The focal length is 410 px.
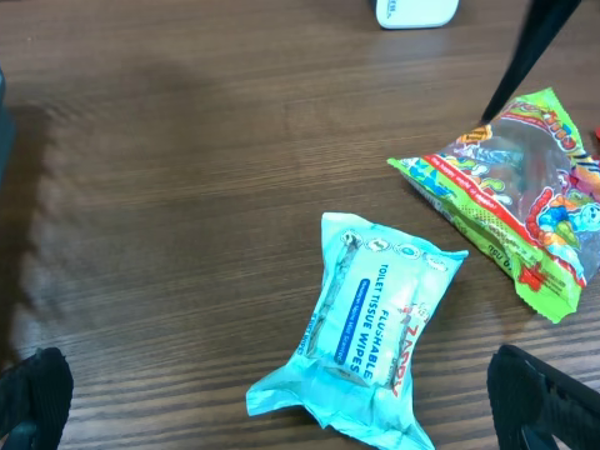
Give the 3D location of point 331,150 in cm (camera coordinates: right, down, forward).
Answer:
(2.5, -5.9, 32.3)

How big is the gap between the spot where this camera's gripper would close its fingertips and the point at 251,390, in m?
0.094

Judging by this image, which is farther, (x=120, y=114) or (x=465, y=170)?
(x=120, y=114)

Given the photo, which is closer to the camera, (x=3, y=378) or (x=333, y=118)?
(x=3, y=378)

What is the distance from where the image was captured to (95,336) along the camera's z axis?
22.2 cm

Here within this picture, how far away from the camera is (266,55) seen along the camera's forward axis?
1.360 feet

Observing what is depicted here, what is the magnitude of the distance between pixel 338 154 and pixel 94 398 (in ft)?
0.754

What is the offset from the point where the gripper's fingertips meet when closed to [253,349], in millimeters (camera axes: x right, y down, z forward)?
(-21, 34, 124)

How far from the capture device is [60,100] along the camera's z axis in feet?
1.187

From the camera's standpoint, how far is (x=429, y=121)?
1.141ft

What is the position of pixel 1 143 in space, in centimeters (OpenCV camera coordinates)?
(-22.5, -6.2, 29.5)

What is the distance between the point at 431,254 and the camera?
21.7cm

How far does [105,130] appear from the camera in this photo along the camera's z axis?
33.5 centimetres

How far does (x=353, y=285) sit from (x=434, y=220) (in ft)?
0.354

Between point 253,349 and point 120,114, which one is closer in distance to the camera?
point 253,349

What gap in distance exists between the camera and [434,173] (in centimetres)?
27.1

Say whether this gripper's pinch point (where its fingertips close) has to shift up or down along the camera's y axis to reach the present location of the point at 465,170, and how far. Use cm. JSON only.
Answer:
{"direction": "up", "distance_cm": 7.0}

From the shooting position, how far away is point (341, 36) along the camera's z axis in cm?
44.0

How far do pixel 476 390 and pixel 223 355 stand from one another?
13.2 cm

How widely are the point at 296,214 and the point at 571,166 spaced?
0.178 meters

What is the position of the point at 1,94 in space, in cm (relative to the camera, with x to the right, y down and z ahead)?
(-22.7, -9.9, 29.6)

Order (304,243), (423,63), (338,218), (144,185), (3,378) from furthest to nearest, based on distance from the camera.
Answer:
(423,63), (144,185), (304,243), (338,218), (3,378)

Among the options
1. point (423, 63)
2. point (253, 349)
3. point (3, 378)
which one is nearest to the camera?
point (3, 378)

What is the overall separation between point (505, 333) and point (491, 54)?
313 millimetres

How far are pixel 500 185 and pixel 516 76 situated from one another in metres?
0.078

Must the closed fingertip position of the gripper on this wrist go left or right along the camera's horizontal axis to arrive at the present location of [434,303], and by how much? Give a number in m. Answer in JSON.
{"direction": "right", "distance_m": 0.068}

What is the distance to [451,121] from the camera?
34.8 cm
